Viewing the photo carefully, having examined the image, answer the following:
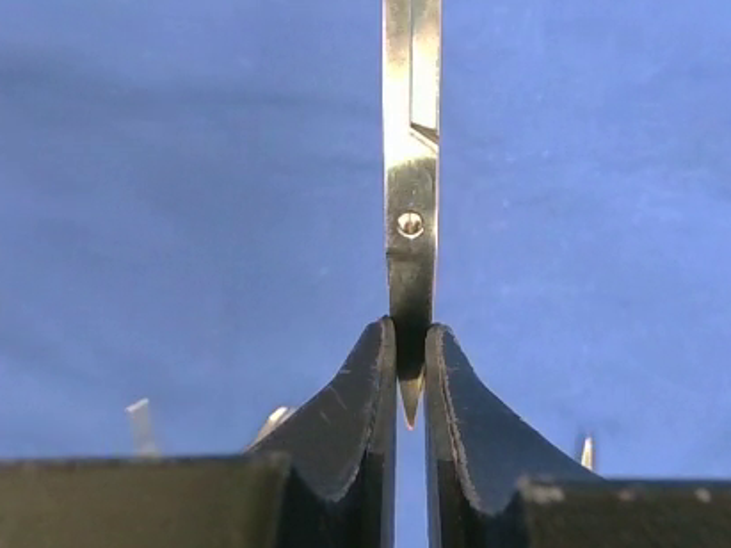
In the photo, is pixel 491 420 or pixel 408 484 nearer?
pixel 491 420

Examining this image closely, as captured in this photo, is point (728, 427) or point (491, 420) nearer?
point (491, 420)

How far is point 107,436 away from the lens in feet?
1.107

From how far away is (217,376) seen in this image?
0.324 metres

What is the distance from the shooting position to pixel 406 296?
13.6 centimetres

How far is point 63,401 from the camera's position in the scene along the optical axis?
33.3 centimetres

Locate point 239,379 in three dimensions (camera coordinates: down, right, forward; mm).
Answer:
(48, -57, 324)

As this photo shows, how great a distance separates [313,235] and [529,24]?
12.4 cm

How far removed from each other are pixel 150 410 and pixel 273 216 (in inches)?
4.35

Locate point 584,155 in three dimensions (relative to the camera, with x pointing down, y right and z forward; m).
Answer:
(-0.049, 0.091, 0.284)

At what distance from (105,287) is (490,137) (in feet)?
0.585

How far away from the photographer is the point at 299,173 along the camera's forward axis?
11.58 inches

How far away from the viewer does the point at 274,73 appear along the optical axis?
11.12 inches

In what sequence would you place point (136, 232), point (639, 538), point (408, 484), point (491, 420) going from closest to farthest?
point (639, 538), point (491, 420), point (136, 232), point (408, 484)

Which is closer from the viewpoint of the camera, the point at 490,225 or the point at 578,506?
the point at 578,506

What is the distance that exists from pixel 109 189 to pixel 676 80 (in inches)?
9.42

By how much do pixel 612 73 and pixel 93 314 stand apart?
245 mm

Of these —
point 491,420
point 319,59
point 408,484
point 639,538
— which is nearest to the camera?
point 639,538

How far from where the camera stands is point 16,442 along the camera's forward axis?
1.118ft

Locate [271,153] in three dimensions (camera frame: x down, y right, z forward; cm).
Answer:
(-5.0, -3.9, 29.2)

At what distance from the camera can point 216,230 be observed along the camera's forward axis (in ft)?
0.997

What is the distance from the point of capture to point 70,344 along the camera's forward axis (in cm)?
32.4

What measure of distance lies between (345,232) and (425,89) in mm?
180
